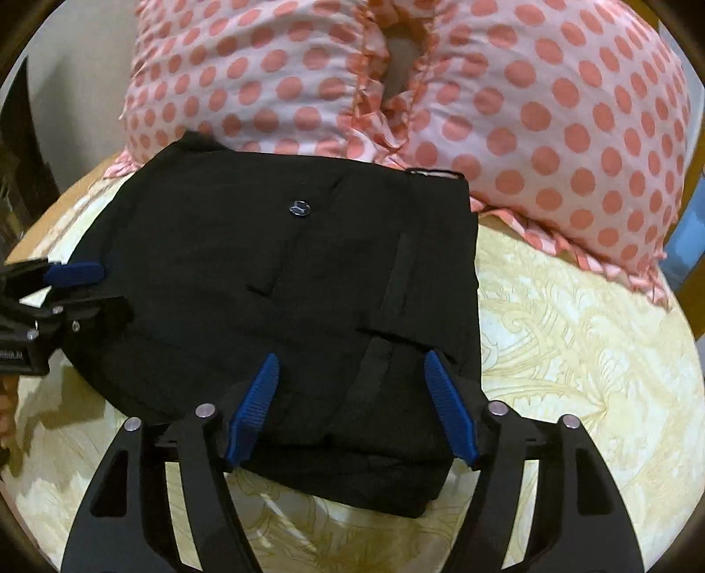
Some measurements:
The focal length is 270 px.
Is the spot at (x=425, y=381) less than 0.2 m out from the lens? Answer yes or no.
Yes.
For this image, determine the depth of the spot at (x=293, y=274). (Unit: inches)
Around 5.6 in.
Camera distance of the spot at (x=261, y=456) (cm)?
Around 9.2 cm.
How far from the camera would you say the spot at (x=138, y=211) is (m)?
Around 0.183 m.
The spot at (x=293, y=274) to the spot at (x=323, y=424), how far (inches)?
Around 3.1 in.
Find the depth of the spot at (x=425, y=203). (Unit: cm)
Around 17.4 cm.
